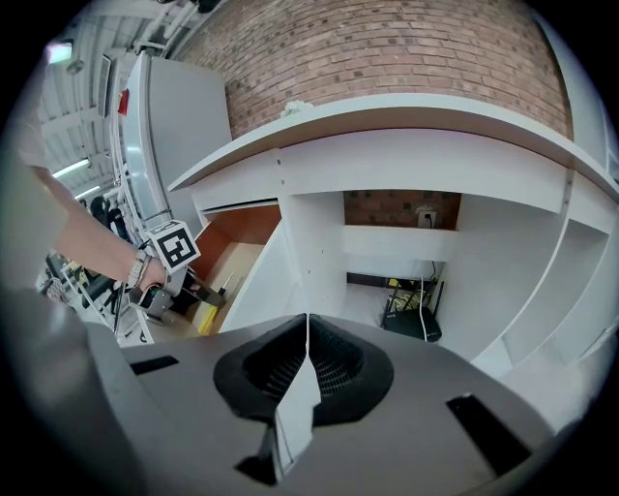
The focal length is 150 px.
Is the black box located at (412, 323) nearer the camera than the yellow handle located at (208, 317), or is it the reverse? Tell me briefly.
The yellow handle, by the look of it.
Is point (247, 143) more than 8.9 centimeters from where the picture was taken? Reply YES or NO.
YES.
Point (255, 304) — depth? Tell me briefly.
21.0 centimeters, roughly.
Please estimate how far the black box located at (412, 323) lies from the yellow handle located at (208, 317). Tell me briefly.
Straight line: 78.2 centimeters.
